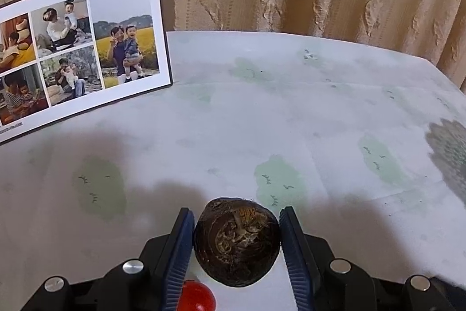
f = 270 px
* **closest to lens, the dark brown fruit at column 235, row 237 or the red tomato at column 196, row 305:** The dark brown fruit.
* **the dark brown fruit at column 235, row 237 width across:** 39 mm.
